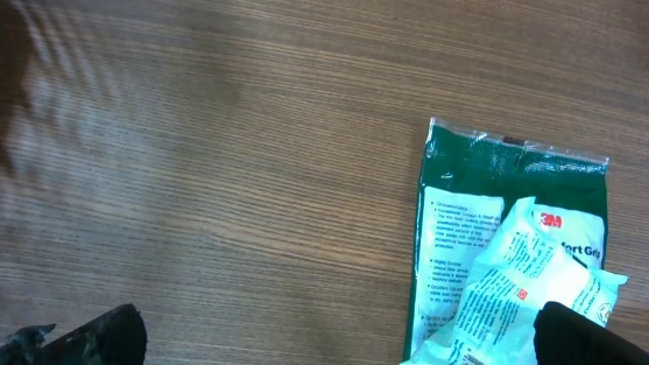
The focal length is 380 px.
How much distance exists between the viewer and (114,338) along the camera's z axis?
0.085 meters

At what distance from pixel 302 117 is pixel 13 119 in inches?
6.68

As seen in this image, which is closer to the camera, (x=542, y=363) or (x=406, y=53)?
(x=542, y=363)

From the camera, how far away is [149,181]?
0.231 meters

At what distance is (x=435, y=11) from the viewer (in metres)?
0.270

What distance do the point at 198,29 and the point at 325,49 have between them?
83 millimetres

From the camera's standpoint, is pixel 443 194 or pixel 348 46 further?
pixel 348 46

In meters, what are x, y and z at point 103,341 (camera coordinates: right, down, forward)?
(-0.047, 0.034, 0.081)

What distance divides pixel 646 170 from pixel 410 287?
0.201 m

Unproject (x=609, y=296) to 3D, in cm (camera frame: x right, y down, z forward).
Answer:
(15.4, 6.1, 19.3)

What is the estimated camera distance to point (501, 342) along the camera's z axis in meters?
0.182

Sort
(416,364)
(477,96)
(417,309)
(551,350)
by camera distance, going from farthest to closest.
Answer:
(477,96) → (417,309) → (416,364) → (551,350)

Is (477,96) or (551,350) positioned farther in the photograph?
(477,96)

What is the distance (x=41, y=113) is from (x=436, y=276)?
0.255 m

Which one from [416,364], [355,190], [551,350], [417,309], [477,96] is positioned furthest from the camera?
[477,96]

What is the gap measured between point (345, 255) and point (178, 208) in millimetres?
104

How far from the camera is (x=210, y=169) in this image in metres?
0.235

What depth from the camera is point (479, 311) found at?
19.4 centimetres

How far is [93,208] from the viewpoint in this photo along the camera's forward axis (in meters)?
0.226

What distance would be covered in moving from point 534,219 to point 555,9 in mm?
167

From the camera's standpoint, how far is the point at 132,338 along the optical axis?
3.60 inches

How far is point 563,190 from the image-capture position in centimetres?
24.9

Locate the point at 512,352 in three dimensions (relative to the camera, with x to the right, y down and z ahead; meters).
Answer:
(0.093, 0.084, 0.179)
